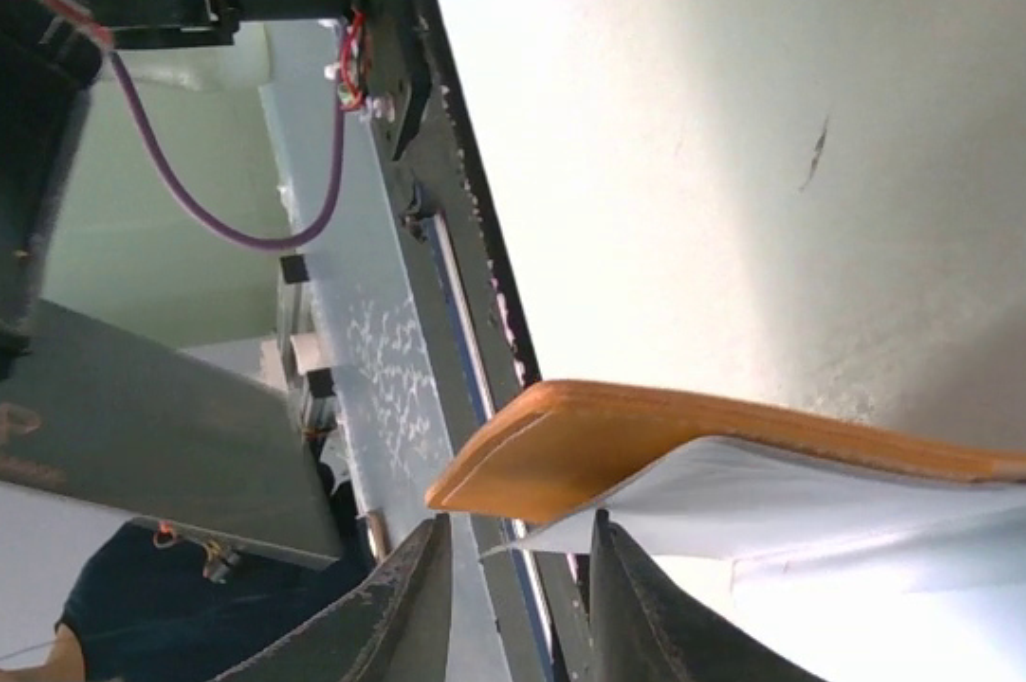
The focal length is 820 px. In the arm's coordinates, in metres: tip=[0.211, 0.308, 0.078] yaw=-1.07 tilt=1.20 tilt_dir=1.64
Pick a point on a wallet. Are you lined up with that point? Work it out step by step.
Wallet: pixel (949, 546)
Going straight down, the gripper lands at: (549, 527)
Gap right in the image ≈ 0.037 m
Gap up in the image ≈ 0.003 m
Image right, in the arm's axes = (cos(yaw), sin(yaw)) = (cos(-1.07), sin(-1.07)) = (0.480, -0.877)
Image up, in the arm's axes = (-sin(yaw), cos(yaw)) = (0.877, 0.480)
Move = gap right × image right + gap up × image up = 0.037 × (0.480, -0.877) + 0.003 × (0.877, 0.480) = (0.020, -0.031) m
Target = tip + move = (0.211, 0.308) + (0.020, -0.031) = (0.231, 0.277) m
Length of the move = √(0.020² + (-0.031)²) = 0.037 m
Lined up (within 0.02 m)? 0.037 ≥ 0.02, so no
